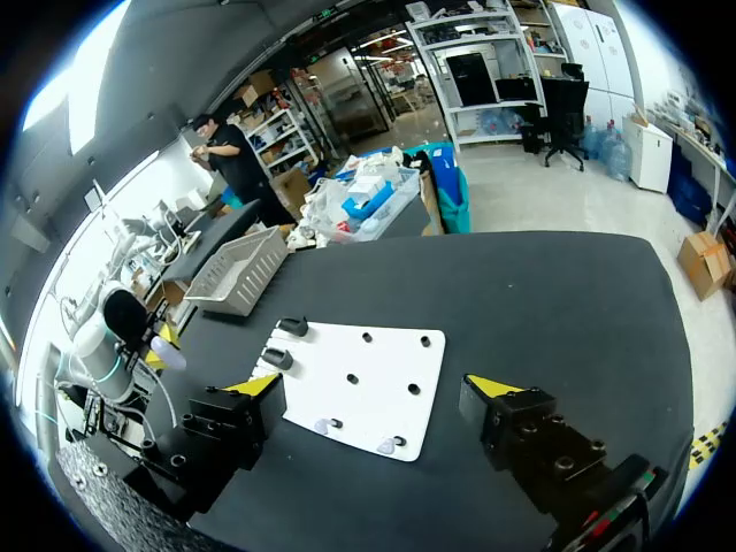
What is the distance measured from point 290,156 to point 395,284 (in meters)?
3.870

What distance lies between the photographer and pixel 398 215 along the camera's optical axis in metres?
0.764

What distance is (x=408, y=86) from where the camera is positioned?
3719 millimetres

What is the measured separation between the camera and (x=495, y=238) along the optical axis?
361 millimetres

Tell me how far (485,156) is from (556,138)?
889mm

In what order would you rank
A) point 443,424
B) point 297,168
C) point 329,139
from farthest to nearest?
point 329,139, point 297,168, point 443,424

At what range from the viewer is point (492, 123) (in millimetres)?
2138

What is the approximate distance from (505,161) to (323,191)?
80.39 inches

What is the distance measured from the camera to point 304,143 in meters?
3.050

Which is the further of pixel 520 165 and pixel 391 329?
pixel 520 165

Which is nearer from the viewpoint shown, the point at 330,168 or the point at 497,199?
the point at 497,199

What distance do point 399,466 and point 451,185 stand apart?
1288 millimetres

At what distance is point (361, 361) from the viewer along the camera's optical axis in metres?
0.305

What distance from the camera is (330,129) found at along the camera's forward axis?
10.266 ft

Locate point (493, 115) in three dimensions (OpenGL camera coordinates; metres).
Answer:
(1.422, 2.042, -2.053)

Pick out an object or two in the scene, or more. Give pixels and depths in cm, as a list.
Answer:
- board (357, 381): 28.4 cm

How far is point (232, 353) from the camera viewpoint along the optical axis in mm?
439

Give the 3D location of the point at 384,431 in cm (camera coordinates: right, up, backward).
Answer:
(1.3, -15.6, -23.2)
